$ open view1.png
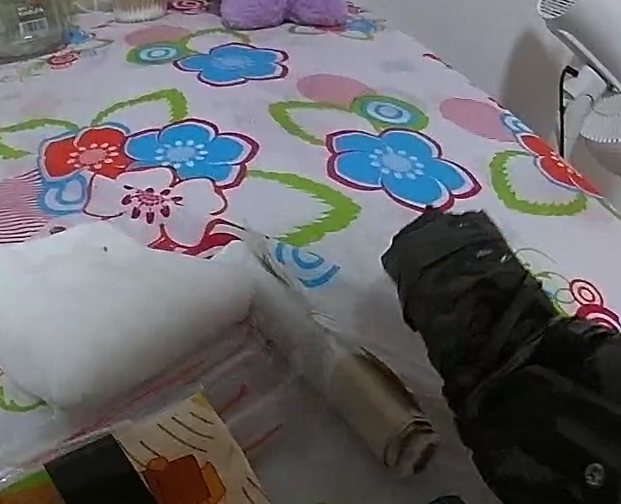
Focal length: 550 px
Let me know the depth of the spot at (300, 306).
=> 171 millimetres
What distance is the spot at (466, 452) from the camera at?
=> 160 millimetres
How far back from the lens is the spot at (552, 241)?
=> 251 millimetres
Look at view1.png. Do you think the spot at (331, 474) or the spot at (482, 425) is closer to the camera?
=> The spot at (482, 425)
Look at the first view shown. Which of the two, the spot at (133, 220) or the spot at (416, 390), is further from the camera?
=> The spot at (133, 220)
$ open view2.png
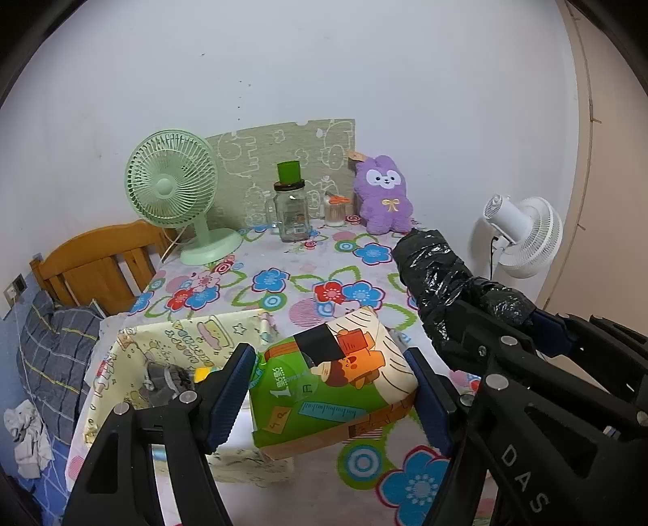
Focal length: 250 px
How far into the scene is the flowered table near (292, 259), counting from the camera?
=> 520 millimetres
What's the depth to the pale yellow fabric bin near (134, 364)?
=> 225 millimetres
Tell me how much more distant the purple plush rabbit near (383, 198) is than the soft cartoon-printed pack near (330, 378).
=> 464 millimetres
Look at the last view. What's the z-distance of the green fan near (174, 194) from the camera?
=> 399 millimetres
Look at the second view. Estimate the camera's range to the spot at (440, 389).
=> 78 millimetres
